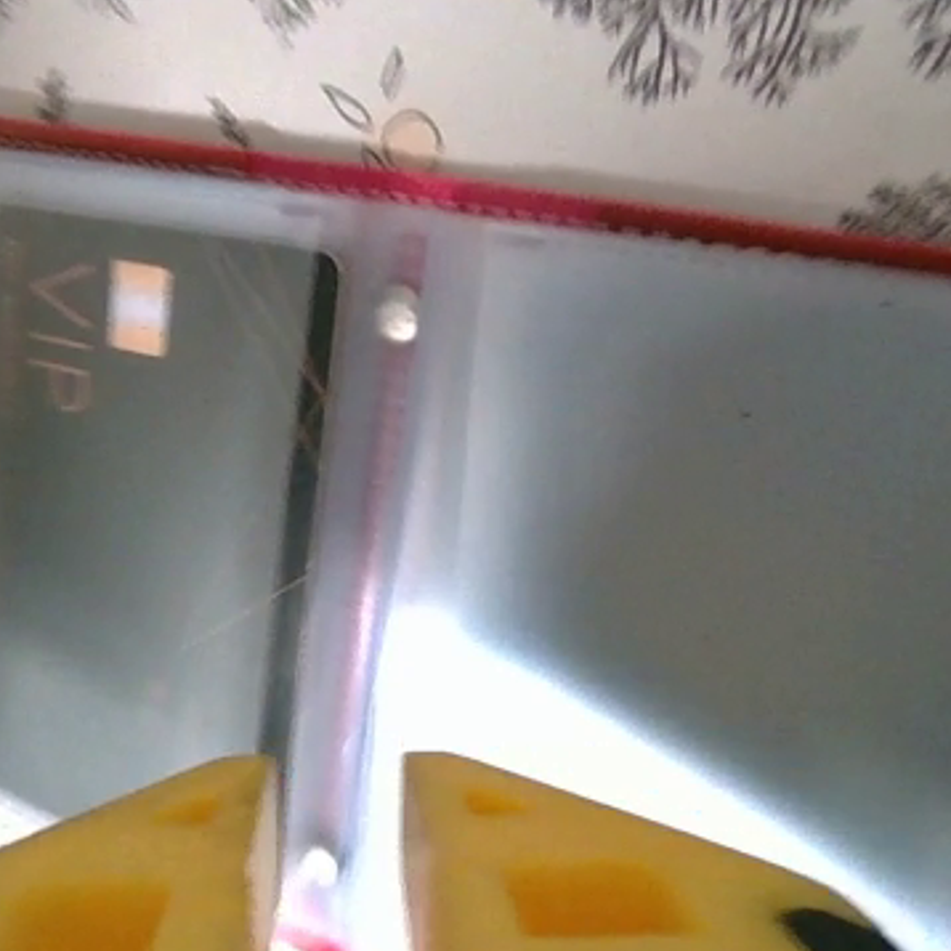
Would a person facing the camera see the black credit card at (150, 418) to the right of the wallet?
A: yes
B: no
A: yes
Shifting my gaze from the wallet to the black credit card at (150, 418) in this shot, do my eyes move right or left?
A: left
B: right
A: left
